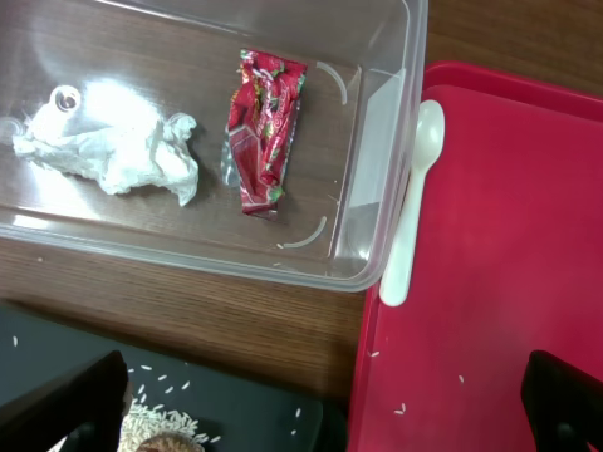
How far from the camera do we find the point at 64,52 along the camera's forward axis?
29.8cm

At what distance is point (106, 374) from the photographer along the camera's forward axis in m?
0.089

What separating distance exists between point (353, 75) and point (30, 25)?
23.2cm

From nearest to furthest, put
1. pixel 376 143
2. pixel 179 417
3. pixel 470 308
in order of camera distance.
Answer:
pixel 376 143, pixel 179 417, pixel 470 308

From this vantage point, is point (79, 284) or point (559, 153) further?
point (559, 153)

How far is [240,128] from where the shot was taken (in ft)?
0.916

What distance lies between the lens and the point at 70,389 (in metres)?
0.078

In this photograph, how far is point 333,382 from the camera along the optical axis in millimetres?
303

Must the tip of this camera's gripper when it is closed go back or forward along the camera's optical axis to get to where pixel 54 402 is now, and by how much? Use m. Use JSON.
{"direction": "back", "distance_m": 0.022}

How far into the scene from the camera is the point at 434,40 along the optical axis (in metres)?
0.329

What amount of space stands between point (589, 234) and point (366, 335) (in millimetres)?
215

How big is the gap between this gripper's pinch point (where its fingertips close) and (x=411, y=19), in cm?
20.6

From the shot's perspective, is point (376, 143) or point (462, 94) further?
point (462, 94)

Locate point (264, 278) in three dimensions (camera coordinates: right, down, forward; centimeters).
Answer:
(-1.8, 2.6, 20.2)

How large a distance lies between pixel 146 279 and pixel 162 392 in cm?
7.9

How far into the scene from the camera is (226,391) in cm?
29.3

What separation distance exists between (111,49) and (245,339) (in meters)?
0.230

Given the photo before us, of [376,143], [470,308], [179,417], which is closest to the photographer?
[376,143]

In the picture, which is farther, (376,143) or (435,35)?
(435,35)

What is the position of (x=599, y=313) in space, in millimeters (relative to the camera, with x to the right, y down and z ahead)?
(254, 74, 327)

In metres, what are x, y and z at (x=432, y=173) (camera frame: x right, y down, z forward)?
(0.105, -0.042, 0.319)

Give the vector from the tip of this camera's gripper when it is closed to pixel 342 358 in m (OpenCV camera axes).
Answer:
(0.025, 0.065, 0.209)

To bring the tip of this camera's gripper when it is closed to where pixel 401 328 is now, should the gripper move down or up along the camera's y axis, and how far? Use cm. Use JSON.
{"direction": "down", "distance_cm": 4.5}

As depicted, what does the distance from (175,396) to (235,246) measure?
112mm

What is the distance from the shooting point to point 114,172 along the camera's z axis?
27.0 centimetres

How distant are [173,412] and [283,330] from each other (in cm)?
9.3

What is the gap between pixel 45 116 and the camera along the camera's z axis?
29.5cm
